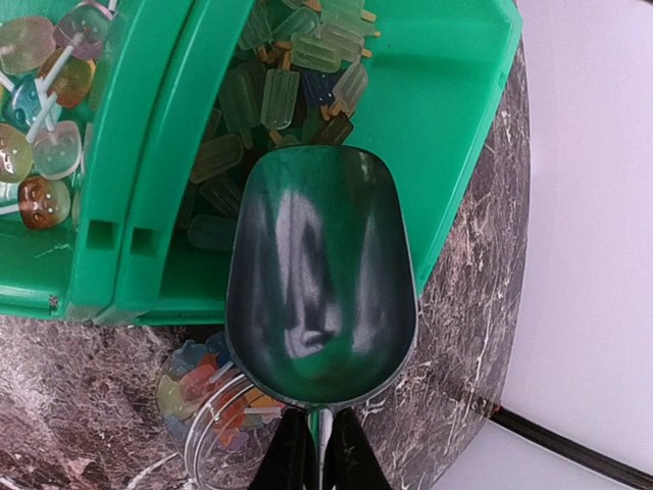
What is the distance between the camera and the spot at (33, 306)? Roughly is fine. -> The camera is 8 cm from the spot at (33, 306).
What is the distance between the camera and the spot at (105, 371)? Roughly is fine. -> The camera is 14 cm from the spot at (105, 371).
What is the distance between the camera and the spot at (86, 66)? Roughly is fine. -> The camera is 9 cm from the spot at (86, 66).
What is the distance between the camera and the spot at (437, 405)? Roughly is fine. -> The camera is 40 cm from the spot at (437, 405).
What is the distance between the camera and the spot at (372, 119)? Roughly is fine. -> The camera is 17 cm from the spot at (372, 119).
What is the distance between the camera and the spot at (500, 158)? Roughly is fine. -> The camera is 35 cm from the spot at (500, 158).
